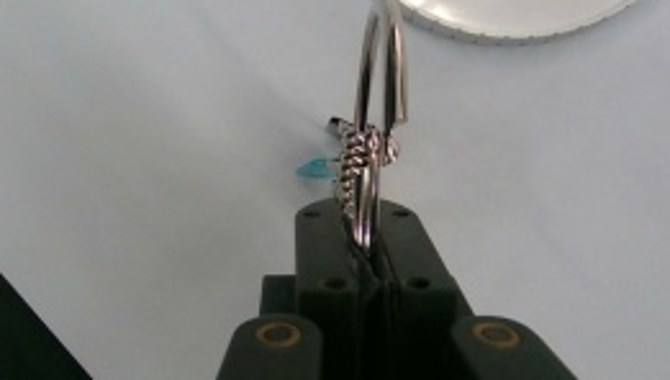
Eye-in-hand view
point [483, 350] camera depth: 7.0 centimetres
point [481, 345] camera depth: 7.0 centimetres
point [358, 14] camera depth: 25.6 centimetres
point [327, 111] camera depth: 26.0 centimetres
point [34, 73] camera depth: 26.4 centimetres
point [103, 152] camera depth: 26.5 centimetres
